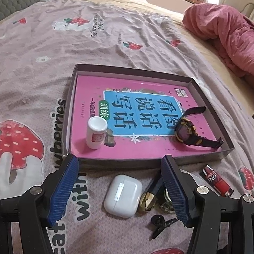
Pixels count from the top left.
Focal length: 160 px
Q: need width of the white bottle at (96,132)
I need it in mm. Leave out the unit.
A: 26
Q: Depth reading at the red lighter at (217,180)? I need it in mm. Leave out the unit.
A: 242
Q: Which sits in front relative to the camera, the black-yellow watch at (188,131) or the small black clip at (161,222)?
A: small black clip
Q: What's the depth of the white bottle at (96,132) in this frame? I need it in mm. Leave out the unit.
A: 214
